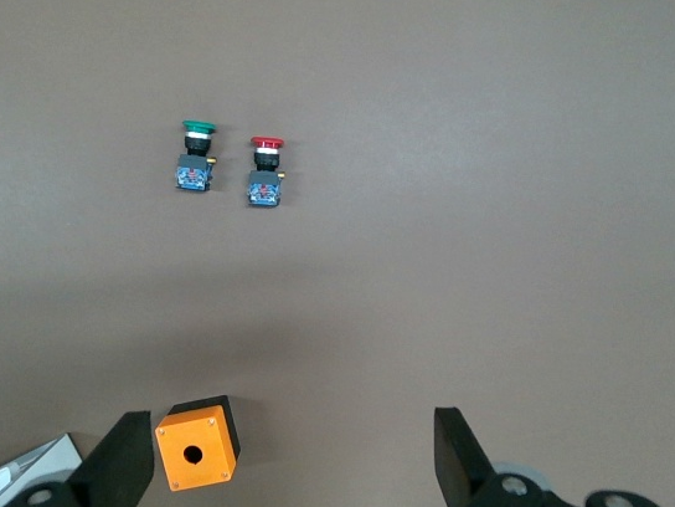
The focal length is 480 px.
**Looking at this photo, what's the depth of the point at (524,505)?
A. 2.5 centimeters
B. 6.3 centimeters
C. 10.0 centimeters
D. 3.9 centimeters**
C.

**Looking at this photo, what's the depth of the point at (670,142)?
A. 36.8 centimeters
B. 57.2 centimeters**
B.

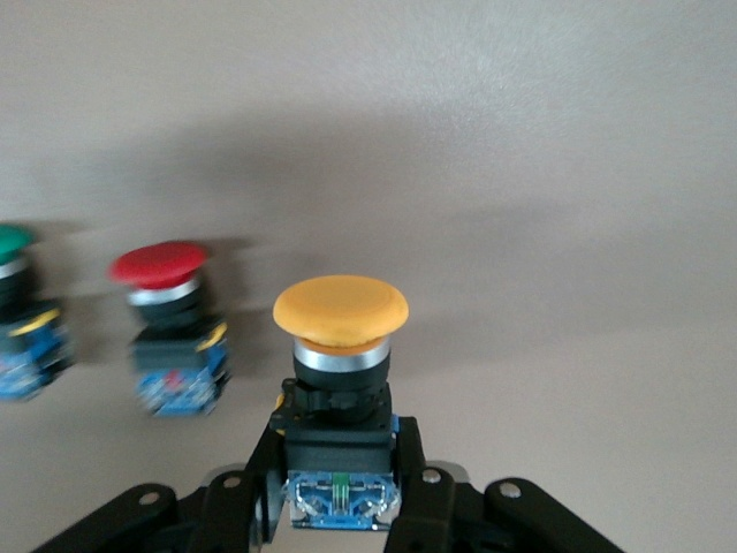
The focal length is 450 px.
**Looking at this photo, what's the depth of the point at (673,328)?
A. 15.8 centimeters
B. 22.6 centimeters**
B.

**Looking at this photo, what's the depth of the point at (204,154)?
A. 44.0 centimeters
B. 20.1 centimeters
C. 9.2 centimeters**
B.

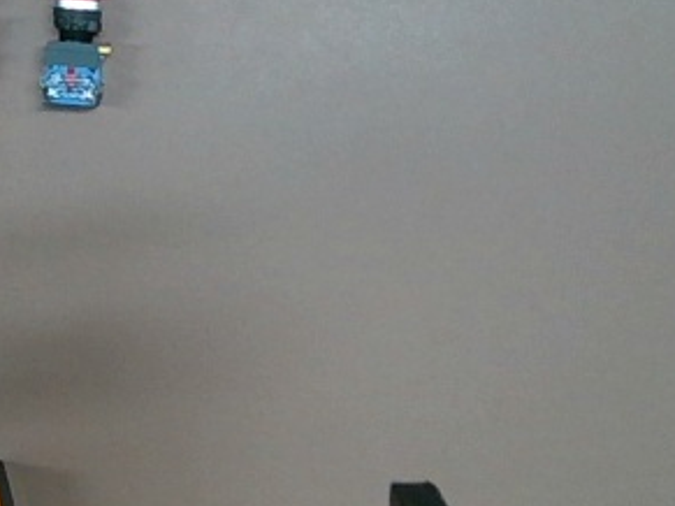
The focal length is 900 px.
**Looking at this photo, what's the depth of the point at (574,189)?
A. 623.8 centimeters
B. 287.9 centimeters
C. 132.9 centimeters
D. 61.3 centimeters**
D.

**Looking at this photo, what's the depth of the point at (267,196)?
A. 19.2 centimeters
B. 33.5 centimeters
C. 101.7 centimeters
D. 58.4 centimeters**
D.

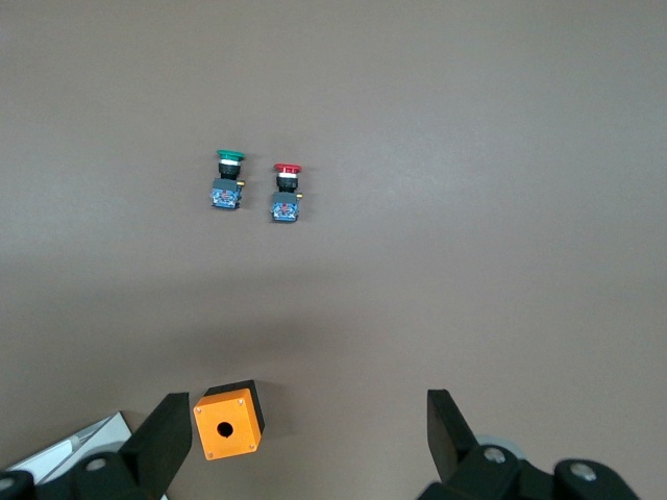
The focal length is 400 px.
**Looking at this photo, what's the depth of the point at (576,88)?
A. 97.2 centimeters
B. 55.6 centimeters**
B.

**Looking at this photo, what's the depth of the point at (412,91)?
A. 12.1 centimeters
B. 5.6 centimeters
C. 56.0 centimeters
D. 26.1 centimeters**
C.

